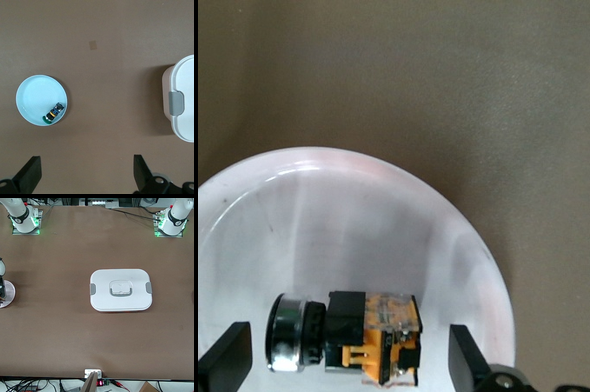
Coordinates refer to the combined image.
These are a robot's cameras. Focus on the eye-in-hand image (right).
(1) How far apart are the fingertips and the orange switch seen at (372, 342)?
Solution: Estimated at 2.5 centimeters.
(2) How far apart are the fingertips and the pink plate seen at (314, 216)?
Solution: Estimated at 6.0 centimeters.
